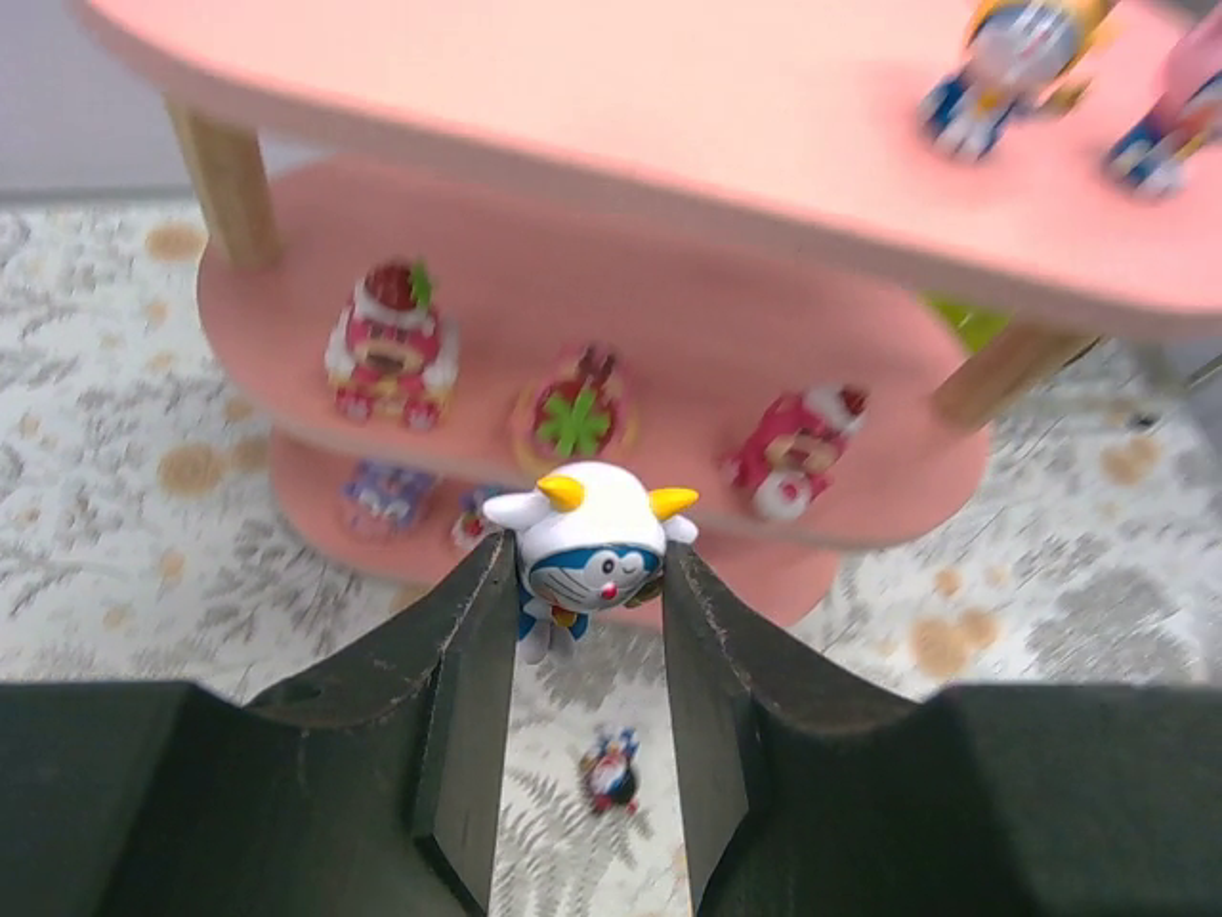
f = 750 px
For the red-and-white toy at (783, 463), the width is 3.5cm.
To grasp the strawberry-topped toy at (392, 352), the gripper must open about 4.8cm.
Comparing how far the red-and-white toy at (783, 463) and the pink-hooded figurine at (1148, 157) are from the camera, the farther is the red-and-white toy.
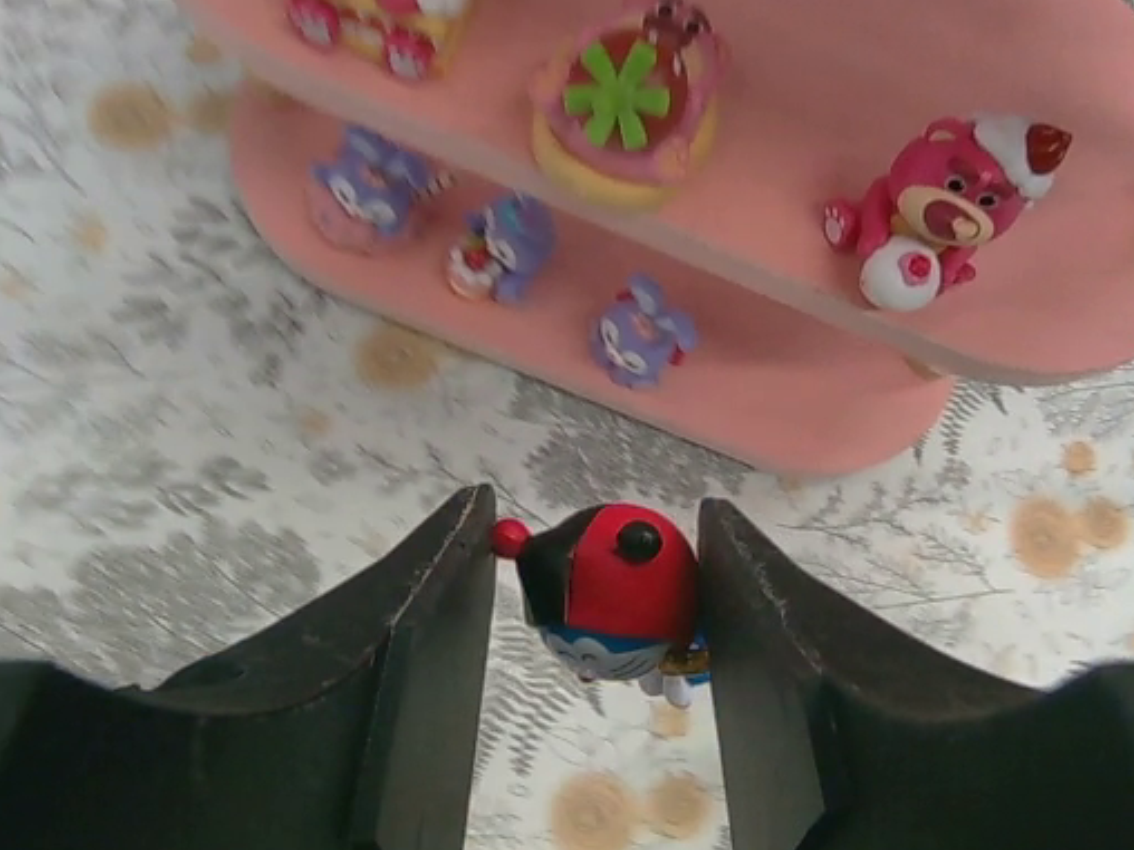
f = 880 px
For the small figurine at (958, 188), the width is 3.4cm.
